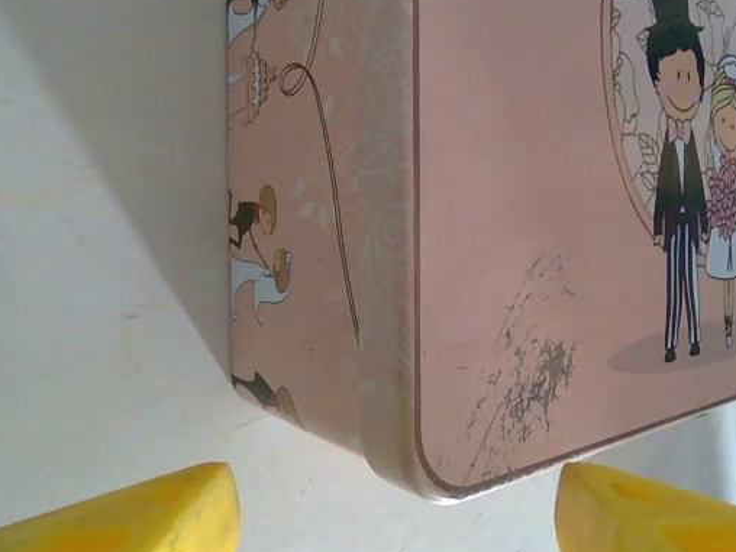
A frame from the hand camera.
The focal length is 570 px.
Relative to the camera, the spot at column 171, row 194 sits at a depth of 16 cm.
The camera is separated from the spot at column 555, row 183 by 12 cm.
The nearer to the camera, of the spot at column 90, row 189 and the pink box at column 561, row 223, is the pink box at column 561, row 223.
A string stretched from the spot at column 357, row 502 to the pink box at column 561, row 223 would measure 12 cm.
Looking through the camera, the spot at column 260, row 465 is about 17 cm away.
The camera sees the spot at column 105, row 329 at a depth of 15 cm.
